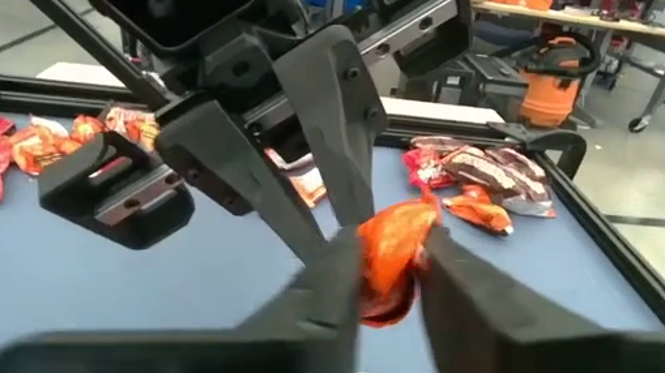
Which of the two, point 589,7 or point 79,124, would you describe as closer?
point 79,124

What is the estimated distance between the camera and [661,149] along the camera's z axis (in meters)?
2.95

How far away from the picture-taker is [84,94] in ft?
1.83

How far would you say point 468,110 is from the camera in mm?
735

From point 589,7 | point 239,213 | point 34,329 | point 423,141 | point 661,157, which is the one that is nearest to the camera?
point 239,213

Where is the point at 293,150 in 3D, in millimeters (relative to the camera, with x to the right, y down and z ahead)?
(-17, -16, 191)

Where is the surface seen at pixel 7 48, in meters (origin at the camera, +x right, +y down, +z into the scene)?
(-2.024, -0.860, 2.666)

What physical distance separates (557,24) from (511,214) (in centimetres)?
303.6

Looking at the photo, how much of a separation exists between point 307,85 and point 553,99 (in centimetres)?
307.3

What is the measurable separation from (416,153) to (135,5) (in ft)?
1.35

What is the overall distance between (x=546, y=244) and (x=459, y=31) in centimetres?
33.4

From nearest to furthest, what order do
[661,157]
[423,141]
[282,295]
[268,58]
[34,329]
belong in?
[282,295]
[268,58]
[34,329]
[423,141]
[661,157]

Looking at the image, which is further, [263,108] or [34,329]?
[34,329]

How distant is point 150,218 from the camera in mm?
199

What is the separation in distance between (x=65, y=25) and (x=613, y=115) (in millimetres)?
3998

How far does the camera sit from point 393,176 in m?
0.51

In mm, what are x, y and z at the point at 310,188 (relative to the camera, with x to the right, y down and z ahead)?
(-23, 2, 445)

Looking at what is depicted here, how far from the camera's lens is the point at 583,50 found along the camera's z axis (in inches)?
111.00

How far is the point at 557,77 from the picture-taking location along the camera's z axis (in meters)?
2.71

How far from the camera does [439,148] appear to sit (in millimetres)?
533

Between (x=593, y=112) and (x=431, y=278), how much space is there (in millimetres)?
4008

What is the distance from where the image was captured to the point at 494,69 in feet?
7.12

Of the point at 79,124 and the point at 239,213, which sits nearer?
the point at 239,213
